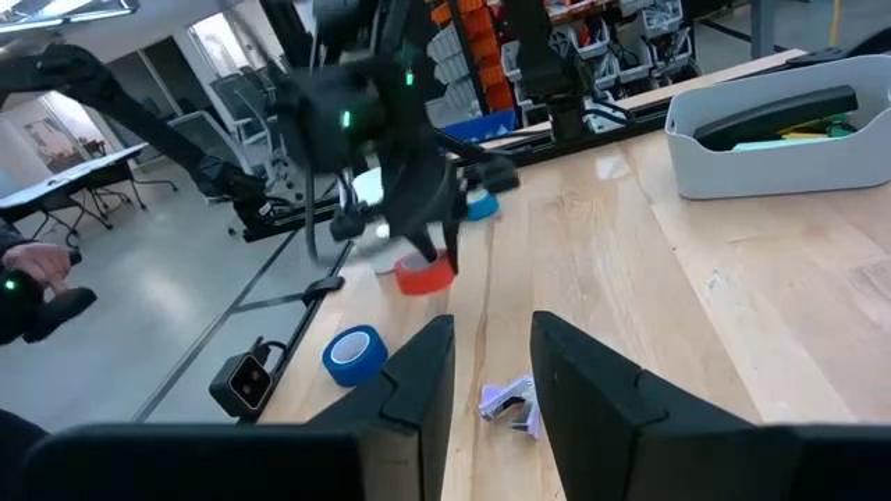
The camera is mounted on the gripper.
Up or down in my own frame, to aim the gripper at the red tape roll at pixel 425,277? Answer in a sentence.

You'd move down.

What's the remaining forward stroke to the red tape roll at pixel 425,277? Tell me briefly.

Around 33.6cm to go.

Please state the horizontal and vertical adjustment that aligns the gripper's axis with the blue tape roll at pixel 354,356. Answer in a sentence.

Adjust 10.1cm left and 19.1cm down.

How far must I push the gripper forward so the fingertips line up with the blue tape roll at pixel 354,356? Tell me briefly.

Around 27.4cm to go.

